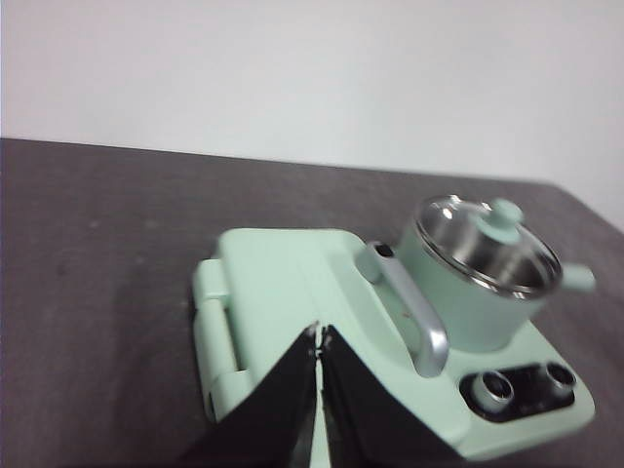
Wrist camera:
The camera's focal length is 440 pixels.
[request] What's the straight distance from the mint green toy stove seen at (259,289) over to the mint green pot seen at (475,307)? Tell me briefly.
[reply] Around 7.8 inches.
